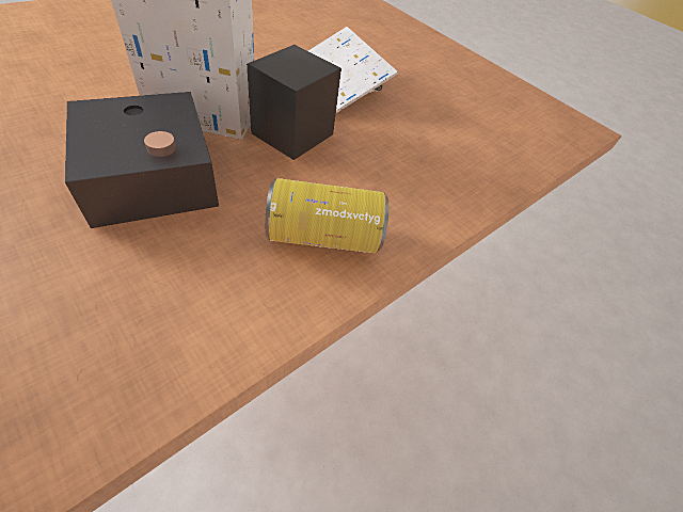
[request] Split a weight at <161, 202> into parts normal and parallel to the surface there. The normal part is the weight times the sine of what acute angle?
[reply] around 0 deg
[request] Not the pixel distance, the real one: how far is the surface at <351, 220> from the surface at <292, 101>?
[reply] around 6.8 inches
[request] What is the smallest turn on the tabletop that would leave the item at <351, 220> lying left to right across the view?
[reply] around 3 deg
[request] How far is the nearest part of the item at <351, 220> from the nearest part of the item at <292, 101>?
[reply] around 3.7 inches
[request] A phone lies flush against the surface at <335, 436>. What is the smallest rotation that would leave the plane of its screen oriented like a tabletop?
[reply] around 0 deg
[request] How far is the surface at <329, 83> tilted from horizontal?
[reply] around 90 deg
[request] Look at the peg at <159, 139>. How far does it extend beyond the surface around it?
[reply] around 0.4 inches
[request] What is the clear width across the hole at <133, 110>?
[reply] around 0.8 inches
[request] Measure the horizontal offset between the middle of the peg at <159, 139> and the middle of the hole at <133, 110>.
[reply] around 3.0 inches
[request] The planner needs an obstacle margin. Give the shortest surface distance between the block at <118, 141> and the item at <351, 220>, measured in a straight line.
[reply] around 2.5 inches
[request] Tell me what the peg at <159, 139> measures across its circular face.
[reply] around 1.1 inches
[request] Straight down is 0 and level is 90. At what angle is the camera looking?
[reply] around 39 deg
